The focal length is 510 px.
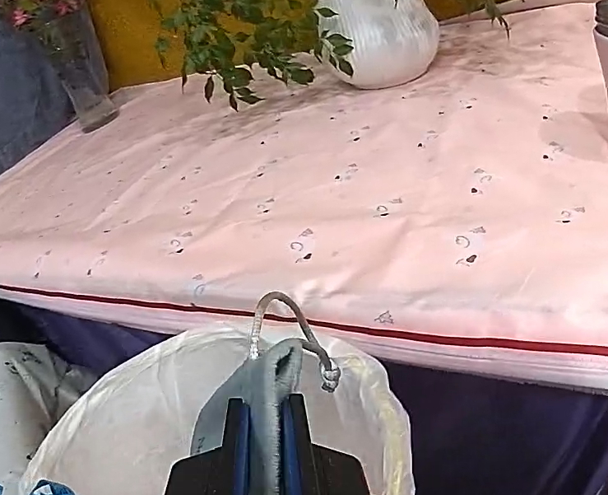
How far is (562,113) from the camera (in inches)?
17.26

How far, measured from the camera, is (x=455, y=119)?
0.48 metres

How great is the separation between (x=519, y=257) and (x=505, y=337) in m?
0.06

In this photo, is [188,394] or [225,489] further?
[188,394]

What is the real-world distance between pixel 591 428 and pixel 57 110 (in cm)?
134.0

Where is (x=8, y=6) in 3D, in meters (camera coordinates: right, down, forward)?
(-0.679, -0.590, 0.963)

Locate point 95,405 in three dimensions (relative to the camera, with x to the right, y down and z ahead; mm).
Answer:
(-152, 114, 339)

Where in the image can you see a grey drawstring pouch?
(263, 478)

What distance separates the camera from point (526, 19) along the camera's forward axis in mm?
681

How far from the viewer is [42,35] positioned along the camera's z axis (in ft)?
3.19

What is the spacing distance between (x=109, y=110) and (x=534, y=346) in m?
1.10

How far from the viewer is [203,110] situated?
2.721 feet

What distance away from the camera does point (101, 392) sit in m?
0.34

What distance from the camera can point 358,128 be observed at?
0.54 metres

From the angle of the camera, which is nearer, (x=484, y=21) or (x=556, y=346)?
(x=556, y=346)

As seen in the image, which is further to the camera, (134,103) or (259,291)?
(134,103)

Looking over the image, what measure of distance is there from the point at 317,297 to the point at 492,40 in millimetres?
550

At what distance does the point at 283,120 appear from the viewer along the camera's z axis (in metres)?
0.64
